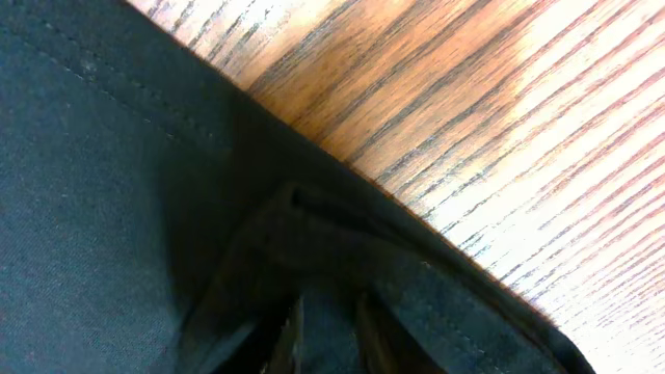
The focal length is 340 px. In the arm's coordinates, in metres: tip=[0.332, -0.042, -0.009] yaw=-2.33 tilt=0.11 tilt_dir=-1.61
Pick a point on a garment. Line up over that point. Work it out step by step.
Garment: at (147, 156)
Where the gripper would land: (328, 309)
Offset right in the picture ≈ -0.043 m
Offset up in the picture ≈ 0.045 m
Picture right, in the arm's axes = (cos(yaw), sin(yaw)) = (cos(-2.33), sin(-2.33)) = (-0.688, -0.725)
Picture up, in the arm's axes = (-sin(yaw), cos(yaw)) = (0.725, -0.688)
Move = offset right × picture right + offset up × picture up = -0.043 × (-0.688, -0.725) + 0.045 × (0.725, -0.688) = (0.062, 0.000) m
Goal = tip + move = (0.332, -0.042) + (0.062, 0.000) = (0.394, -0.042) m
Distance to move = √(0.062² + 0.000²) = 0.062 m
Lined up before moving (within 0.02 m)? 0.062 ≥ 0.02, so no
